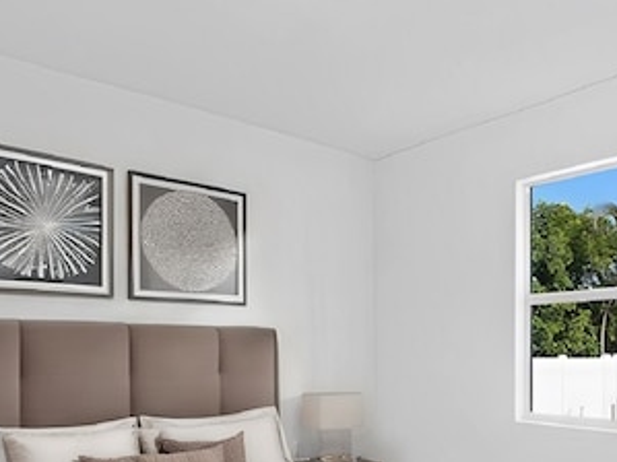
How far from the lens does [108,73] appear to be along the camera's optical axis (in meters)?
3.73

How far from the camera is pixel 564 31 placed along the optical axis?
3042 millimetres

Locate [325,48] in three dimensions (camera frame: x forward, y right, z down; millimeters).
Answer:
(3326, 88, -843)

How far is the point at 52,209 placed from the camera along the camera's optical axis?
3.61 metres

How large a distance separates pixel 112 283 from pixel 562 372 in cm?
250

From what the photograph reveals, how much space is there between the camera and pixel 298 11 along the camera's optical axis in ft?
9.80

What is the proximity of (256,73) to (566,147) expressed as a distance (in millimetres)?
1700

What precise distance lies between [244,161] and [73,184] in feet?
3.55

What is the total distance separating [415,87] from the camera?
3.74m

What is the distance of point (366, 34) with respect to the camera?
3.16 metres

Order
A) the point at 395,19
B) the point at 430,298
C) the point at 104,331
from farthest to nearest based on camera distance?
the point at 430,298
the point at 104,331
the point at 395,19

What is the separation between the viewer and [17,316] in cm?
348

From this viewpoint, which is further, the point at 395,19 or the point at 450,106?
the point at 450,106

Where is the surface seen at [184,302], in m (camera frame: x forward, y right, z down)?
(4.01, -0.69, 0.41)

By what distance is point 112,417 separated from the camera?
354 cm

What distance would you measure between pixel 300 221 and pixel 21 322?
1834mm

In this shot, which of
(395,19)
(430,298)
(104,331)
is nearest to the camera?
(395,19)

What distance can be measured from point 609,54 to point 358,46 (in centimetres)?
119

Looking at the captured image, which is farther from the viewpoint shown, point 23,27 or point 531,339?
point 531,339

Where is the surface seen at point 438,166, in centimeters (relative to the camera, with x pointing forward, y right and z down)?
(453, 86, -42)

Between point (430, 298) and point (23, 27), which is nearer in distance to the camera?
point (23, 27)

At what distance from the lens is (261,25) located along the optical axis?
10.3ft

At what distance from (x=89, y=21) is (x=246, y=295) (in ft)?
5.86
